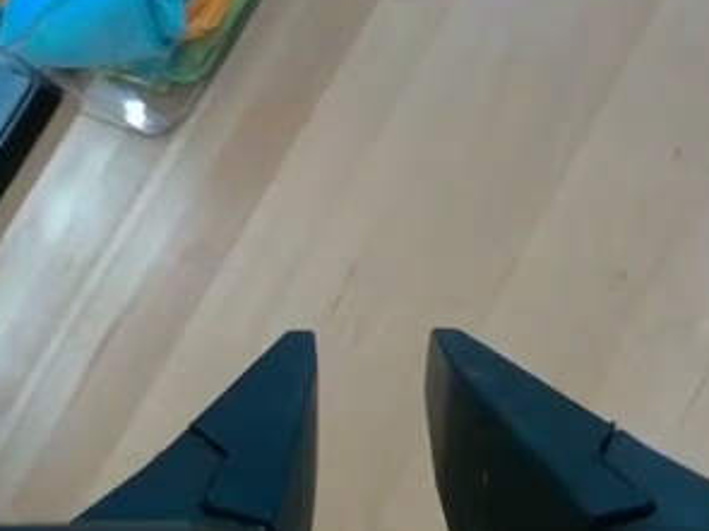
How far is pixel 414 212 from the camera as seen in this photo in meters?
0.330

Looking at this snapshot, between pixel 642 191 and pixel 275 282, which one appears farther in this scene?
pixel 275 282

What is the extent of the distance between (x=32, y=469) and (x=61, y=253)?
133 mm

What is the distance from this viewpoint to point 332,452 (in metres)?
0.304

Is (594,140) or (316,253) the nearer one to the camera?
(594,140)

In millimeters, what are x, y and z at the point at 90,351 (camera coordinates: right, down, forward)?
(-142, 46, 408)

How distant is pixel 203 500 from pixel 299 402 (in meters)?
0.021

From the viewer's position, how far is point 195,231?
401 mm

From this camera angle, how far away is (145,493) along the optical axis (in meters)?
0.062

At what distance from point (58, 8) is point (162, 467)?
1.322 feet

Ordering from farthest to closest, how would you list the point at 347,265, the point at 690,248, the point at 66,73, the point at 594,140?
1. the point at 66,73
2. the point at 347,265
3. the point at 594,140
4. the point at 690,248

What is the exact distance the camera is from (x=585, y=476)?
6.6cm

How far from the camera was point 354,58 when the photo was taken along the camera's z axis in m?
0.389

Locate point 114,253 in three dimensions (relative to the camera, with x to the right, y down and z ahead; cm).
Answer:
(-13.8, -0.7, 43.3)

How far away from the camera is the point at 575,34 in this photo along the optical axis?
322mm

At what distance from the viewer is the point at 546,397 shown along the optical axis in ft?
0.270

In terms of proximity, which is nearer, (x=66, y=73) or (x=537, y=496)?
(x=537, y=496)

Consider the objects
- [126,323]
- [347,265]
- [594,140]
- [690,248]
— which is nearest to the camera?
[690,248]

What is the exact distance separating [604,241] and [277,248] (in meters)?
0.149

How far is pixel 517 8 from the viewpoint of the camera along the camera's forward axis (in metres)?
0.345

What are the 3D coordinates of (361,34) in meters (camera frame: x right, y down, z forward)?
(0.003, -0.117, 0.393)

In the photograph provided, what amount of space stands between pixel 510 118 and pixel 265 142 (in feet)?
0.438

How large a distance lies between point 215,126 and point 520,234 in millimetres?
202
